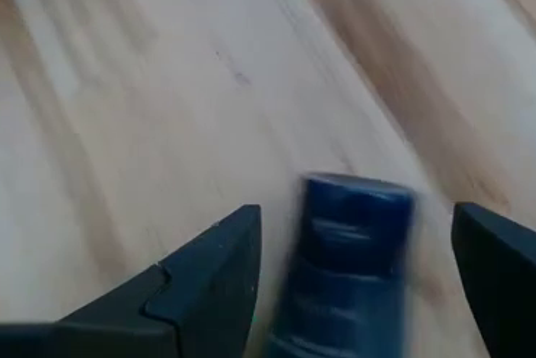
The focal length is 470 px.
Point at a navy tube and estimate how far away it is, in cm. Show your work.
Location: (345, 292)
Edges: (283, 286), (403, 293)
Span in the image = sqrt((403 - 283)^2 + (293 - 286)^2) = 120 px
Real span ≈ 3.0 cm
Depth = focal length * real span / span in the image = 470 * 3.0 / 120 = 11.8 cm
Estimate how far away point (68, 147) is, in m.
0.154
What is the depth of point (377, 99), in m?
0.133
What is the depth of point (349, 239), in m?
0.115
